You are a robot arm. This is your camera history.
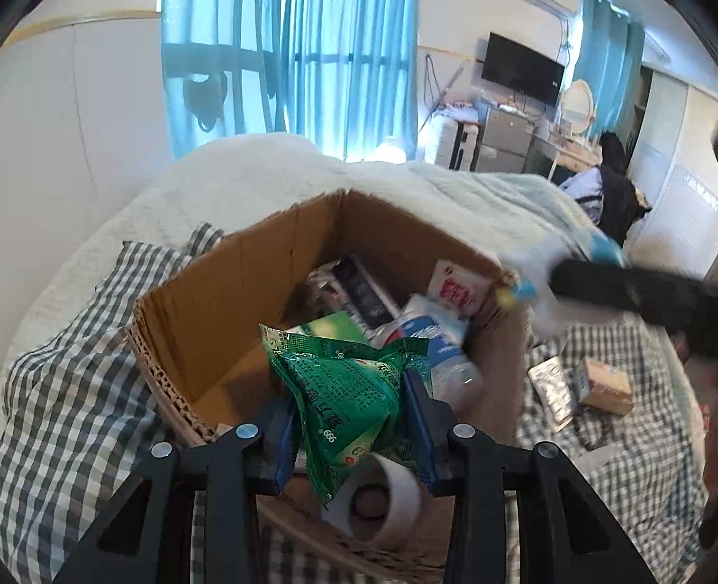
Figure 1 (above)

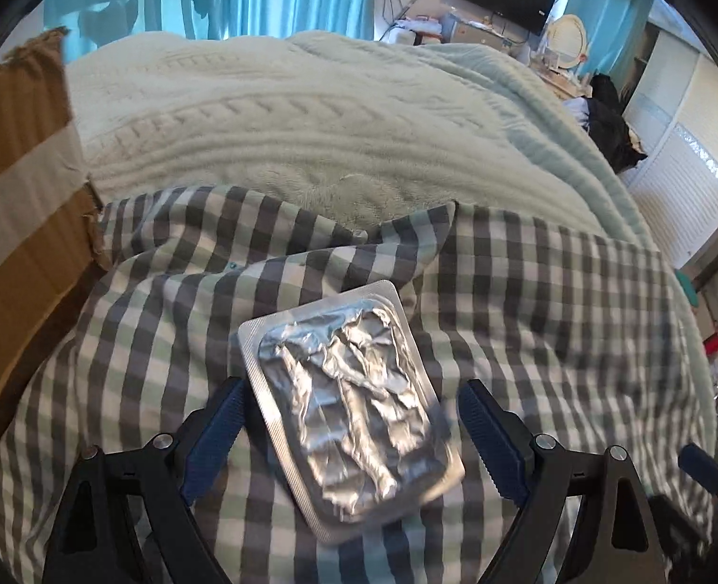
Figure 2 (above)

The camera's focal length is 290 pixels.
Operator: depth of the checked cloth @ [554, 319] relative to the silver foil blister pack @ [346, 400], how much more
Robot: about 3.7 cm
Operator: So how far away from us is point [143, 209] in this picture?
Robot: about 13.1 cm
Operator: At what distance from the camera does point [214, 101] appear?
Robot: about 15.8 cm
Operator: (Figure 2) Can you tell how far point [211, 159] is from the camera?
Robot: about 14.1 cm
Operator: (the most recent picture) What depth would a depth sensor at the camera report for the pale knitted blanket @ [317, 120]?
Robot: about 15.4 cm
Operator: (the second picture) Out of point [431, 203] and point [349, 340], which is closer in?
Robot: point [349, 340]
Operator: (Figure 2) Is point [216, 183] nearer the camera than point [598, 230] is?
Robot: yep
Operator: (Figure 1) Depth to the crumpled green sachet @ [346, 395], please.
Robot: about 9.1 cm
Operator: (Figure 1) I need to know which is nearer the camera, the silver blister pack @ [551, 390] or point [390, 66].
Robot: the silver blister pack @ [551, 390]
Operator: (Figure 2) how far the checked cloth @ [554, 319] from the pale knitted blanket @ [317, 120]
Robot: about 18.0 cm
